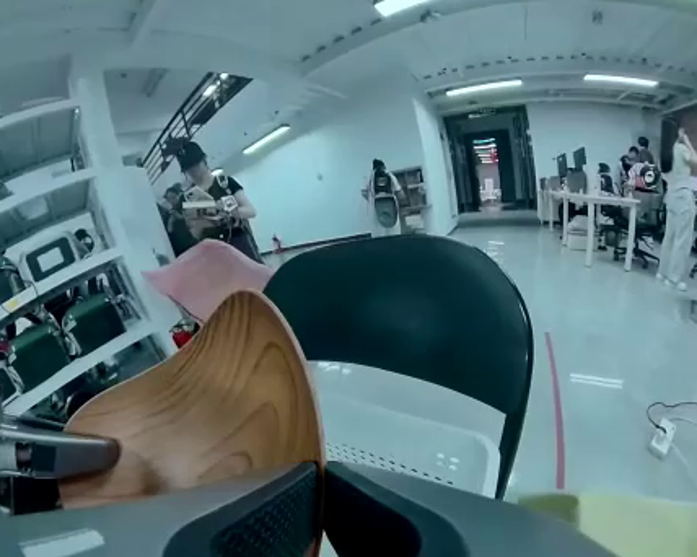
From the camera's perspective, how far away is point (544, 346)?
3.842 ft

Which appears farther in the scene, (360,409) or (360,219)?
(360,219)

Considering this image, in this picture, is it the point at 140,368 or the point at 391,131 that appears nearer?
the point at 140,368

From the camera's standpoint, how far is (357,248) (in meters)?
0.357

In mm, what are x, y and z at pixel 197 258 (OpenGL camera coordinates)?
(-483, 85, -728)

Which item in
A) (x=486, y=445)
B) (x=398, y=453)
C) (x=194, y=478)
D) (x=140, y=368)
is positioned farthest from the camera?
(x=140, y=368)

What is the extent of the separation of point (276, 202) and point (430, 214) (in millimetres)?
3122

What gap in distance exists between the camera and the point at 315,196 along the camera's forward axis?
4674 mm

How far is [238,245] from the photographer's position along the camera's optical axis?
1.468 metres

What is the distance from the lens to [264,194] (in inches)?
204.02

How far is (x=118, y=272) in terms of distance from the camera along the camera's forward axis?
4.189 ft

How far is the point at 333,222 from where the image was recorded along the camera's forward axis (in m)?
4.654

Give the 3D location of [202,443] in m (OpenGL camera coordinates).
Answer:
(-0.103, -0.112, -0.129)

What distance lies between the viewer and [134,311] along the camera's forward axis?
1280 mm

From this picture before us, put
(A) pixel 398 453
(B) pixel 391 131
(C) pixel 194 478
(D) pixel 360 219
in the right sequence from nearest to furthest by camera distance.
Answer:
1. (C) pixel 194 478
2. (A) pixel 398 453
3. (B) pixel 391 131
4. (D) pixel 360 219

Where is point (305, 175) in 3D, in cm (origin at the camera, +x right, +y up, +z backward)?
(-77.5, 197.2, -462.5)

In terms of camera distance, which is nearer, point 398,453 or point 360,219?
point 398,453

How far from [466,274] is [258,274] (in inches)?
29.64

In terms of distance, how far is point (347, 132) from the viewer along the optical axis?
13.078ft

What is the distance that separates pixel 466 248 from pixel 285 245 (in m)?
5.303

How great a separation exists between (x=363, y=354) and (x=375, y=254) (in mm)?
139

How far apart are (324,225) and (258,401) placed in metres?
4.770

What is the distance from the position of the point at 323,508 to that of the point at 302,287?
33.3cm
